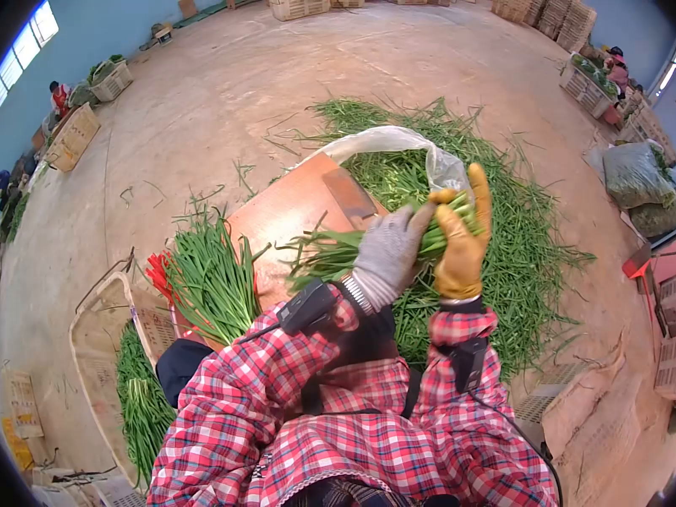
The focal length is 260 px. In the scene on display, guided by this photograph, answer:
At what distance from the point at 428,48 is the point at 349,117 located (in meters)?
1.27

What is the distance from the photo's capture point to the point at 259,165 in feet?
3.65

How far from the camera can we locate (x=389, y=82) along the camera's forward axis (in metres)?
1.31

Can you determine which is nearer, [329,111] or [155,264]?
[155,264]

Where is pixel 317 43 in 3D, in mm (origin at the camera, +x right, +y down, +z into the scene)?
(-184, -1625, 1527)

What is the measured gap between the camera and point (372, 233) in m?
0.34

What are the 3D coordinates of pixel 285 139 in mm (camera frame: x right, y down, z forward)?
(-257, -548, 1150)

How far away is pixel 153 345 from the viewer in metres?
0.57

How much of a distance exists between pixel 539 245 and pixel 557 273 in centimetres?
16.9

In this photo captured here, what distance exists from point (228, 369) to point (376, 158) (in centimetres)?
84.1

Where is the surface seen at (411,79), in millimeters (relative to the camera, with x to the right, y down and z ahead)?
(446, -1098, 1318)

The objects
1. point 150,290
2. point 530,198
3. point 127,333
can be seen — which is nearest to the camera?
point 127,333

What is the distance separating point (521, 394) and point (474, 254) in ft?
3.04

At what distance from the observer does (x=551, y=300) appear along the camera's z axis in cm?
84.8

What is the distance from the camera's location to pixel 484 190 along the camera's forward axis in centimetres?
27.2

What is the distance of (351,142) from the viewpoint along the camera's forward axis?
0.79 metres

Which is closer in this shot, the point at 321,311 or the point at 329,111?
the point at 321,311

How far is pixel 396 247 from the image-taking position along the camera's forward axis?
1.020 ft

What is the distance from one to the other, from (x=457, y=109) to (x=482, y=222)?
4.434 feet

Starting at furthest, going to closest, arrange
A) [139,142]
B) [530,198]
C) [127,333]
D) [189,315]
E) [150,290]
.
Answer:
[139,142] → [530,198] → [150,290] → [127,333] → [189,315]

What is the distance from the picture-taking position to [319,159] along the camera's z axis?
2.466 feet

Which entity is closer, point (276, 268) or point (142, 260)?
point (276, 268)

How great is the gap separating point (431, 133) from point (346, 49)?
104.5 cm
